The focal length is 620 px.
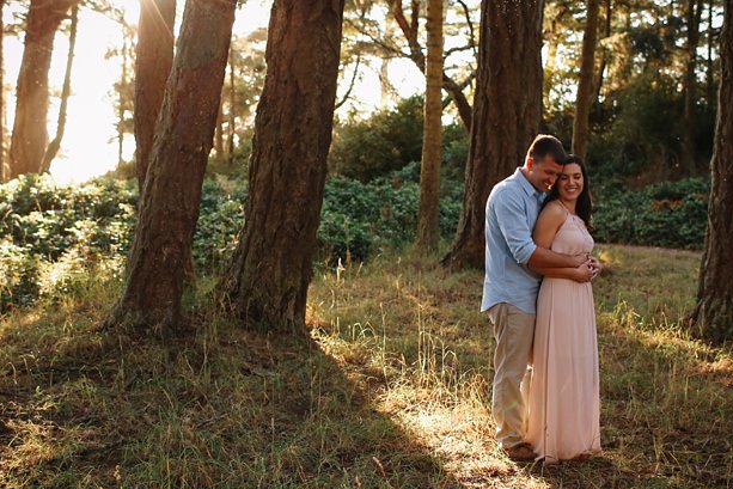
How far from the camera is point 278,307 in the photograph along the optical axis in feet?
21.3

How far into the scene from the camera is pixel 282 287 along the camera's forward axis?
6.51m

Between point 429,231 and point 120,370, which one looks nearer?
point 120,370

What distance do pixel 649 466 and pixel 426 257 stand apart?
7324 mm

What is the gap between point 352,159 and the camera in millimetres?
25220

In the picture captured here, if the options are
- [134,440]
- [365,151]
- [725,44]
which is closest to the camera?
[134,440]

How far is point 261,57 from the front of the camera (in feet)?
101

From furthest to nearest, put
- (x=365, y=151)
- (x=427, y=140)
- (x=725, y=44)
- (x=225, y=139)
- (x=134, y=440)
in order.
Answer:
(x=225, y=139) > (x=365, y=151) > (x=427, y=140) > (x=725, y=44) > (x=134, y=440)

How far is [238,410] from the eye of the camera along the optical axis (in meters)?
4.78

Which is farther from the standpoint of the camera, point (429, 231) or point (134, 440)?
point (429, 231)

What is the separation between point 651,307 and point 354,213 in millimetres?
7477

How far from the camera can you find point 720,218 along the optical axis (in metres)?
6.75

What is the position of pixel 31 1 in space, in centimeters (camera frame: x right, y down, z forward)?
(-1032, -749, 1950)

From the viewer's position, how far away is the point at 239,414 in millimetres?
4702

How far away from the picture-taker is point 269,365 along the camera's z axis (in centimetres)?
576

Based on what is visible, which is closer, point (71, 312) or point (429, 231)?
point (71, 312)

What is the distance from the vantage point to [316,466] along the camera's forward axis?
13.3ft

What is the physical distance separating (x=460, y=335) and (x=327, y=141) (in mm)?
2610

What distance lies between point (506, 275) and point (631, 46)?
940 inches

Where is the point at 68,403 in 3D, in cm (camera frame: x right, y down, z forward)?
(-229, 122, 483)

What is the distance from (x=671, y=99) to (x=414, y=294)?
62.4 feet

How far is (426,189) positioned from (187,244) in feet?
21.1

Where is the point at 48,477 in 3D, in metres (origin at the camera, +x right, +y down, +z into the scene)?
(-1.94, 1.42, 3.83)
